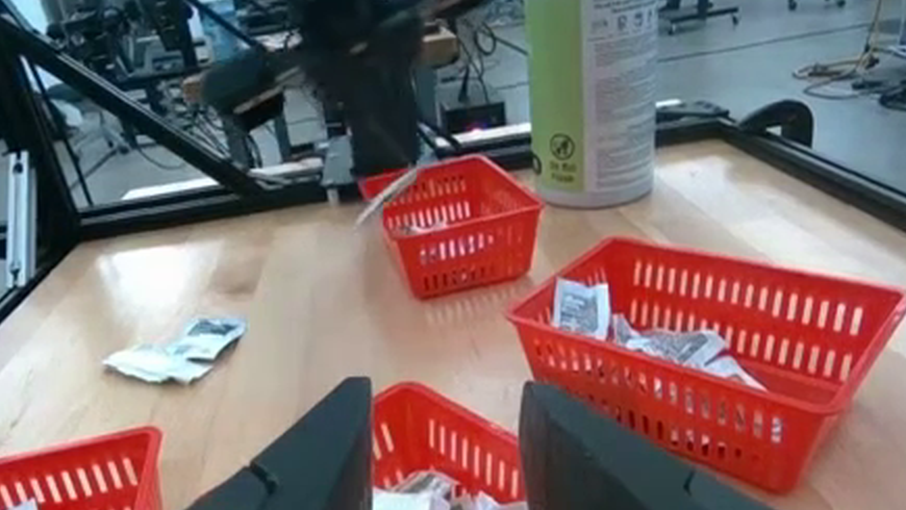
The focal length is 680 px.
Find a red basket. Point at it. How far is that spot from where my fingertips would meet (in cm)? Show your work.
Where the fingertips would meet: at (451, 428), depth ≈ 10.9 cm
Red basket: at (461, 227), depth ≈ 47.6 cm
Forward = object depth - fingertip depth = 47.6 - 10.9 = 36.7 cm
Right of the fingertips ≈ 4.3 cm
Down from the fingertips ≈ -7.8 cm
Distance = √(forward² + right² + down²) = √(36.7² + 4.3² + (-7.8)²) = 37.8 cm
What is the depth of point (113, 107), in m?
0.743
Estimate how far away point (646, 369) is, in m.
0.314
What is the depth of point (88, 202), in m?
0.797
